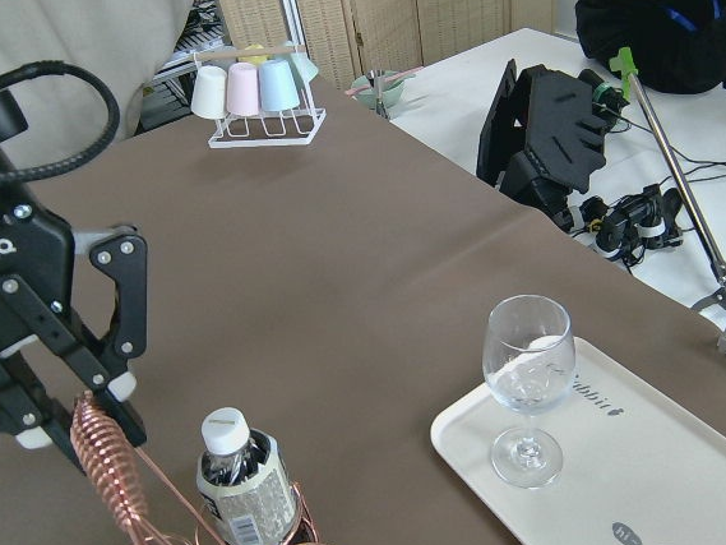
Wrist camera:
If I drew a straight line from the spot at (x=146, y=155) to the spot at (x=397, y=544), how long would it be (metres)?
1.027 m.

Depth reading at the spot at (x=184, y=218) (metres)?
1.058 m.

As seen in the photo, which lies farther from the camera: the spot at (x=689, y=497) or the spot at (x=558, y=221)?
The spot at (x=558, y=221).

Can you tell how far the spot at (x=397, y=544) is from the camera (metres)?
0.553 m.

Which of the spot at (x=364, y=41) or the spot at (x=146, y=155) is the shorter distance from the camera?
The spot at (x=146, y=155).

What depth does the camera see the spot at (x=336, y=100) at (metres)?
1.332 m.

